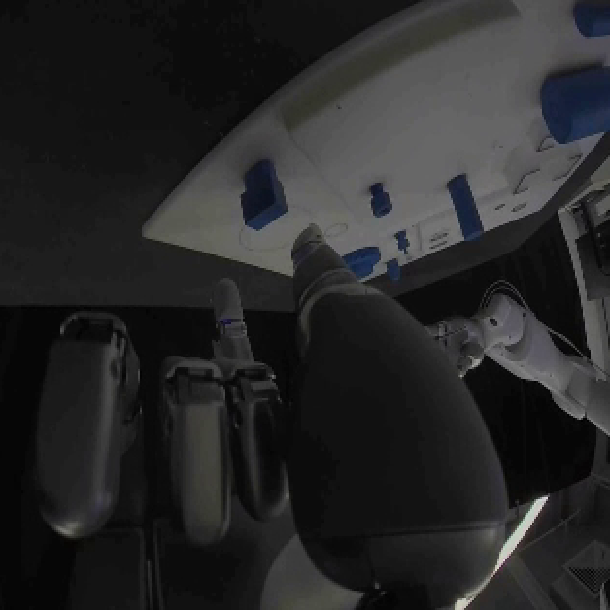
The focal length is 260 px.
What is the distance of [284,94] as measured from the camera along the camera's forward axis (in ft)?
0.339

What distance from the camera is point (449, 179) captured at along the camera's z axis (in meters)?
0.175

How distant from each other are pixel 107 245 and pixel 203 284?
12.9 cm

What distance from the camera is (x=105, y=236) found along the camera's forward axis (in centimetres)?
14.5

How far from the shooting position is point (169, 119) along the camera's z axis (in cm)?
9.9

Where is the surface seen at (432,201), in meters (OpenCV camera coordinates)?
(0.107, -0.071, 0.200)

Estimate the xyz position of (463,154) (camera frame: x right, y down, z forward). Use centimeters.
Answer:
(10.5, -8.1, 14.7)

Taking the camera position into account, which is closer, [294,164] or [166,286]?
[294,164]

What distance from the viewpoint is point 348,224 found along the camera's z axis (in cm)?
24.0

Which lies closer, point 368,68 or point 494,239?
point 368,68

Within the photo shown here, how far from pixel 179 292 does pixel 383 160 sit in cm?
24.1

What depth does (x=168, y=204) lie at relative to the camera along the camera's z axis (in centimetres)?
14.1

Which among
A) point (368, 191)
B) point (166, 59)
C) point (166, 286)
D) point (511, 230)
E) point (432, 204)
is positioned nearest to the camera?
point (166, 59)

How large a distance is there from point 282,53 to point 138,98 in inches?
2.40

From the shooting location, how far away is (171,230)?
163mm

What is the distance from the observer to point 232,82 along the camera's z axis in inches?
3.75

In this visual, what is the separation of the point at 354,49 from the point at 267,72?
0.123 ft

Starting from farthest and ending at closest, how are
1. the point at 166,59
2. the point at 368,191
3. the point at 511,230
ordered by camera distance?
the point at 511,230, the point at 368,191, the point at 166,59

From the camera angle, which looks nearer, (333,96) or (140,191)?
(333,96)

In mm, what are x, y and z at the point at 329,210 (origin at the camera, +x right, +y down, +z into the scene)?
(20, -62, 209)

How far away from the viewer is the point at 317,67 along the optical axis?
3.80 inches

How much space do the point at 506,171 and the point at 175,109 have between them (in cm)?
27.4

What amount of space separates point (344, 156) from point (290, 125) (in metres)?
0.037
